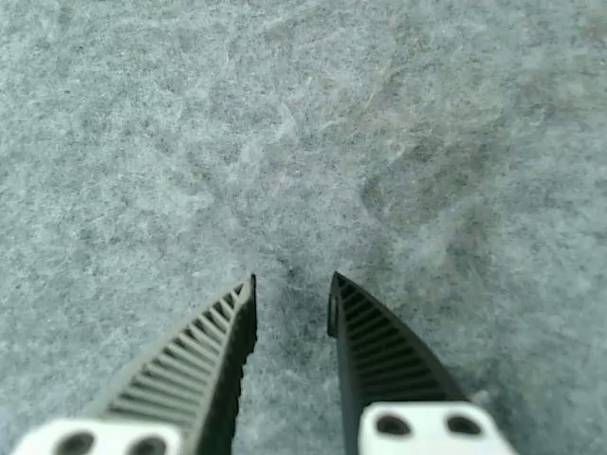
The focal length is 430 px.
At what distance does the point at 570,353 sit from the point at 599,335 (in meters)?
0.012

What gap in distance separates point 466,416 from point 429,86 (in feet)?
0.422

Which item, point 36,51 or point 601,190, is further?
point 36,51

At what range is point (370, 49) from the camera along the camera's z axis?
17.4 cm

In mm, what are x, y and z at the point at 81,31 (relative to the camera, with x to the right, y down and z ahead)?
(-97, -87, 187)

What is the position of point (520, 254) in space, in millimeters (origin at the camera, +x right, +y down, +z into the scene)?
(74, 8, 146)

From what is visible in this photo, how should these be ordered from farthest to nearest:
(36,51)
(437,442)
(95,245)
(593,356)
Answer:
1. (36,51)
2. (95,245)
3. (593,356)
4. (437,442)

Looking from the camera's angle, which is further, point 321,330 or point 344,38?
point 344,38

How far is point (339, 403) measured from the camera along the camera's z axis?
13.6cm

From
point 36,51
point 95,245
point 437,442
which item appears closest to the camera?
point 437,442

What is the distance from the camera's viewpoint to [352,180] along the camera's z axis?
15.7 centimetres

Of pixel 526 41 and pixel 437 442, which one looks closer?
pixel 437 442

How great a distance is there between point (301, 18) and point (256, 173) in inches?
2.87

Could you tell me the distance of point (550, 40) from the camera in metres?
0.171

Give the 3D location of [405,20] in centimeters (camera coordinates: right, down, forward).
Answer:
(4.2, -8.7, 17.7)

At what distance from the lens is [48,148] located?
17.0 centimetres

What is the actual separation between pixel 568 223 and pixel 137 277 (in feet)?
0.497

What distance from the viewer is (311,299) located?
0.477ft

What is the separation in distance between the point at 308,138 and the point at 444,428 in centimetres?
11.5

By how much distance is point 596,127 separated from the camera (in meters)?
0.159

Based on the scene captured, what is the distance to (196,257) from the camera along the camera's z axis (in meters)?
0.153

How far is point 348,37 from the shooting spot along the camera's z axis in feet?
0.579

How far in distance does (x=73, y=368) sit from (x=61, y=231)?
0.164 feet
